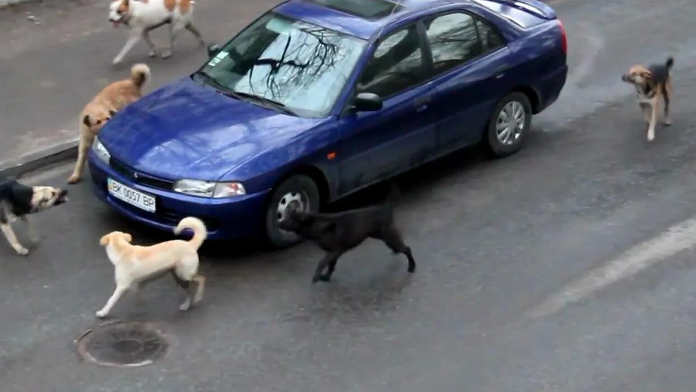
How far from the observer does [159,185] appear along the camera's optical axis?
9443 millimetres

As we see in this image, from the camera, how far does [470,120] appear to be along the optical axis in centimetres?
1109

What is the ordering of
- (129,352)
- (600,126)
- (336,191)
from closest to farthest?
(129,352) < (336,191) < (600,126)

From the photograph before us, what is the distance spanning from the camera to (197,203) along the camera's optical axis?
929 cm

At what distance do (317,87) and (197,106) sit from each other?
0.96 m

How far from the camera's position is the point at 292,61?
1048 cm

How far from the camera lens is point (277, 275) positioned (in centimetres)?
951

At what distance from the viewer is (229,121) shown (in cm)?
994

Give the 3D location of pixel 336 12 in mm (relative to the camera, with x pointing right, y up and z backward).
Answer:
(-96, 1507, -10753)

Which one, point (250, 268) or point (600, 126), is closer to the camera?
point (250, 268)

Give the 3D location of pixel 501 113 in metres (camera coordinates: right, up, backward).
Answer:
(1.34, 0.71, -11.41)

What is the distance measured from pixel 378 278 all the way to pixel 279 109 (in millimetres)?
1577

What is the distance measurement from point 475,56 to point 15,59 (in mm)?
5089

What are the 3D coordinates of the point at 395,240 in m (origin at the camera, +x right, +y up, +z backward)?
(0.34, -0.32, -9.37)

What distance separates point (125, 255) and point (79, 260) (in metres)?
1.09

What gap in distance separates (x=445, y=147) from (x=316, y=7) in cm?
159

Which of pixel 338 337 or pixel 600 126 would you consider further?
pixel 600 126

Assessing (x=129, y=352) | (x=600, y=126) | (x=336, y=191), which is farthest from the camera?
(x=600, y=126)

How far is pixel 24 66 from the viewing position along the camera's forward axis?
13262 millimetres

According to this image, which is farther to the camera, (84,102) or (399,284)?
(84,102)

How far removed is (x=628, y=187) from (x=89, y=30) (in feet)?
20.9

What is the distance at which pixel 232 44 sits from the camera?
433 inches

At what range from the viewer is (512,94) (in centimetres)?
1150
